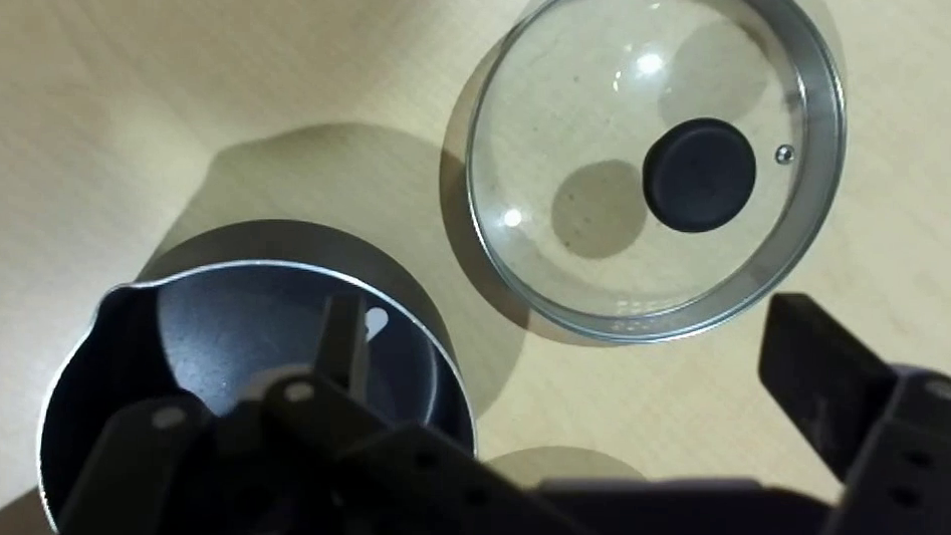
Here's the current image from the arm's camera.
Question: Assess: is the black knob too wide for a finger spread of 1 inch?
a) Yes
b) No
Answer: a

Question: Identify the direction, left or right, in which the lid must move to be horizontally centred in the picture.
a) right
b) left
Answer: b

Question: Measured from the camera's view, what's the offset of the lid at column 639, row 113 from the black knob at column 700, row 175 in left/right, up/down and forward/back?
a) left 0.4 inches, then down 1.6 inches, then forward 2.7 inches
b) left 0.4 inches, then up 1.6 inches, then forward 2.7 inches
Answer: b

